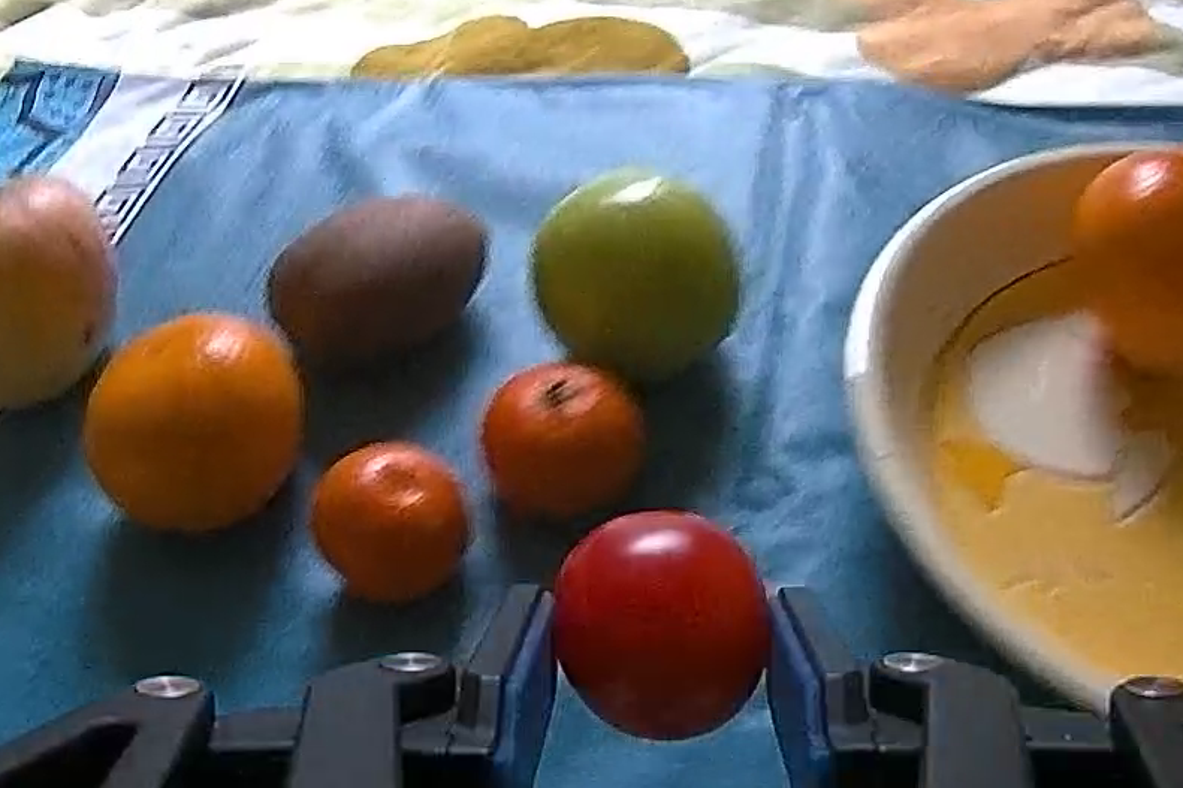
Q1. how wide is the green apple at pixel (633, 263), more than 7.9 cm? True or false?
A1. False

Q2. I want to know how far the bowl at pixel (998, 223) is from the camera. Measure in centimetres.
A2. About 30.6 cm

Q3. Is the green apple at pixel (633, 263) nearer the camera than the small red tomato at pixel (657, 601), or is it the reverse?
A3. The small red tomato

